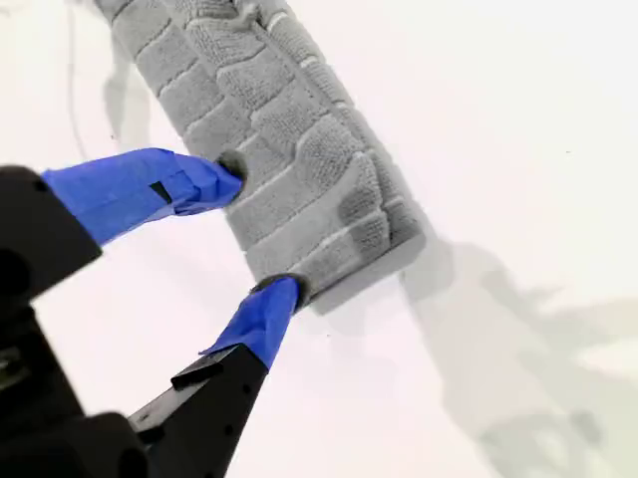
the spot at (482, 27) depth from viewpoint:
6.8 inches
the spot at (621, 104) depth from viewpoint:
6.2 inches
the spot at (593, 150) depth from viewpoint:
6.5 inches
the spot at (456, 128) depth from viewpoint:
7.3 inches
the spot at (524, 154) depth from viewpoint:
6.9 inches
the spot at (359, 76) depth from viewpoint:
7.8 inches
